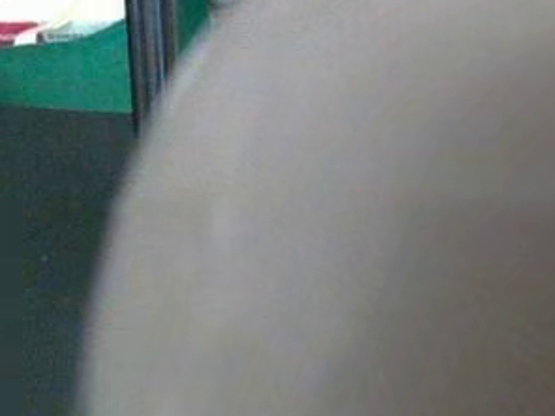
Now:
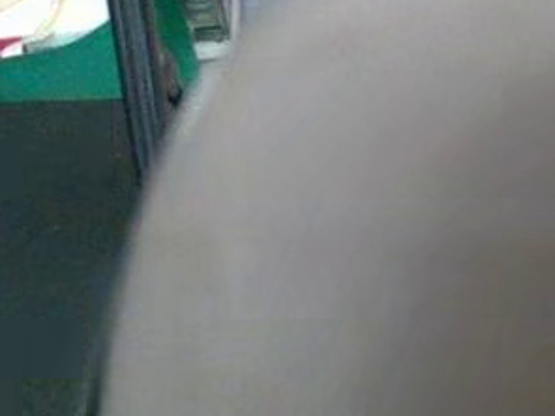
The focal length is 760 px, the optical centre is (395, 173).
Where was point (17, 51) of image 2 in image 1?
[32, 38]
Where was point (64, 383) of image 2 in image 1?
out of view
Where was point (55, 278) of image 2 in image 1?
[44, 318]
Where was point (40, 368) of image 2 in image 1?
out of view
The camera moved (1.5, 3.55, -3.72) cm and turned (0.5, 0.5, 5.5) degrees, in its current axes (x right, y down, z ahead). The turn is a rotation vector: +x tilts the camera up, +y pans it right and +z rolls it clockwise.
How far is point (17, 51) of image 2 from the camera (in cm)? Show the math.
Same point in image 1: (32, 38)
Lens distortion: small
With the camera's turn undone = (32, 38) rotated by (-0.5, -0.5, -5.5) degrees = (13, 80)
Parallax in y = 80 - 51 = 29 px
Pixels from centre = 80 - 173 = -93 px
Depth = (focal length * move down - pixels from centre * move ahead) / parallax = (760 * 3.55 - (-93) * (-3.72)) / 29 = (2698 - 345.96) / 29 = 2352.04 / 29 = 81.1 cm
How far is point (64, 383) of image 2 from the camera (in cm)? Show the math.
Same point in image 1: out of view, so can't triangulate
Depth ~ 37.3 cm
